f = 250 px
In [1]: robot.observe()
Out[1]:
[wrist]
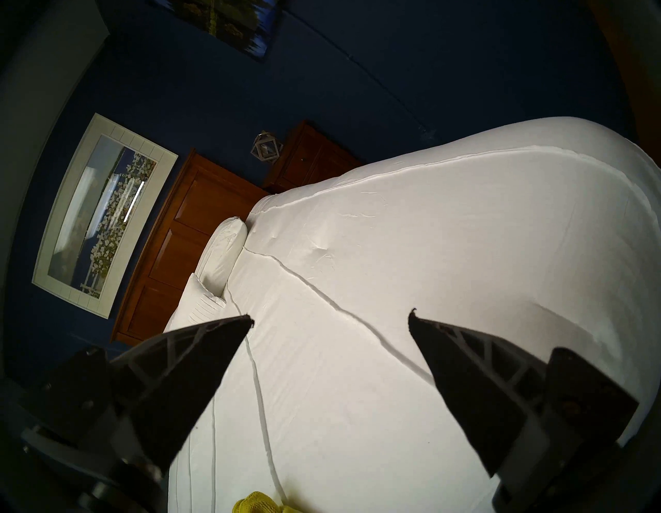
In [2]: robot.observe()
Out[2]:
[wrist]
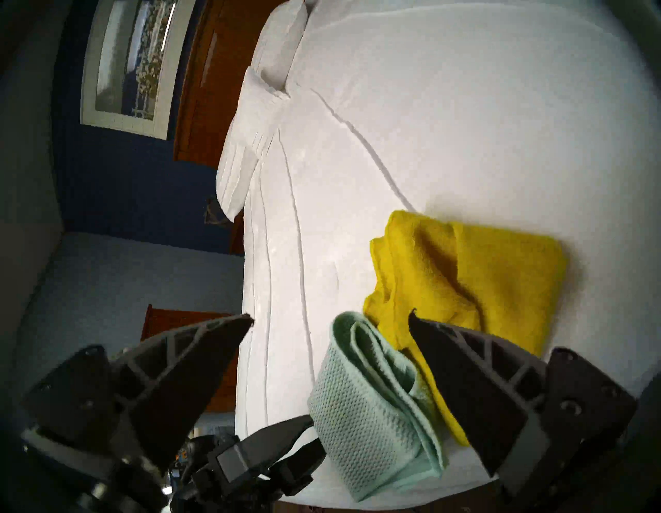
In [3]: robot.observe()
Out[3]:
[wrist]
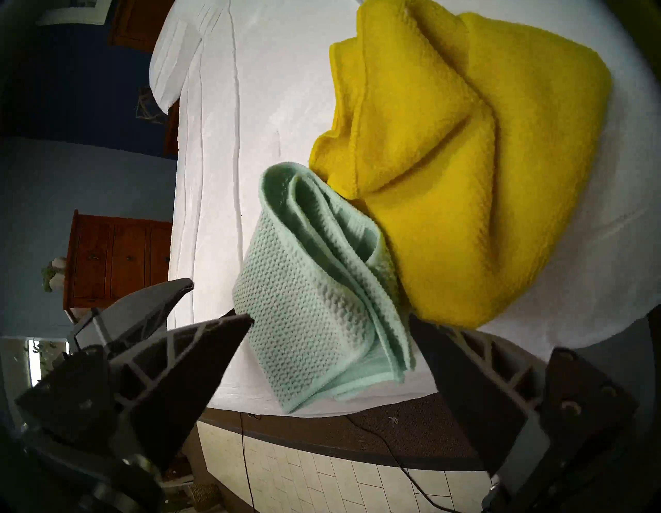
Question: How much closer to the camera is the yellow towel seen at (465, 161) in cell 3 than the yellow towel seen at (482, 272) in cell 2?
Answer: 49 mm

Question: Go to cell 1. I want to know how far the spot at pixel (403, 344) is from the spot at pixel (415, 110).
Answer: Approx. 1283 mm

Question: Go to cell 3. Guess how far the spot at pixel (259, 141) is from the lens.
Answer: Approx. 314 mm

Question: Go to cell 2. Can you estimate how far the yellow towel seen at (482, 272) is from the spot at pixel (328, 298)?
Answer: Approx. 247 mm

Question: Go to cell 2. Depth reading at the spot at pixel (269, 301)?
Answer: Approx. 661 mm

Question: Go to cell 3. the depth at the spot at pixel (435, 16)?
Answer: Approx. 86 mm

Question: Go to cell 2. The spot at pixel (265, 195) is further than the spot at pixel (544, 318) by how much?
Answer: Approx. 920 mm

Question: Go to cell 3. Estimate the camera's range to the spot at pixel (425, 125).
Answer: Approx. 91 mm

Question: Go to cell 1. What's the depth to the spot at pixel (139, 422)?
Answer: Approx. 52 mm

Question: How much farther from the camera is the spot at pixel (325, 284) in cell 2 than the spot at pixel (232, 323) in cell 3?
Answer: 286 mm

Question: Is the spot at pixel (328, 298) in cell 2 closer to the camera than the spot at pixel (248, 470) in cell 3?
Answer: Yes

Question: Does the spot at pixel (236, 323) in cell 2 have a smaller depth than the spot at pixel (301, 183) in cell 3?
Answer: Yes

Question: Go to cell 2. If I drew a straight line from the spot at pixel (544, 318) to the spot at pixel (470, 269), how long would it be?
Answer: Approx. 47 mm

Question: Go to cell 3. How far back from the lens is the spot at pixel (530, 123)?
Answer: Approx. 75 mm

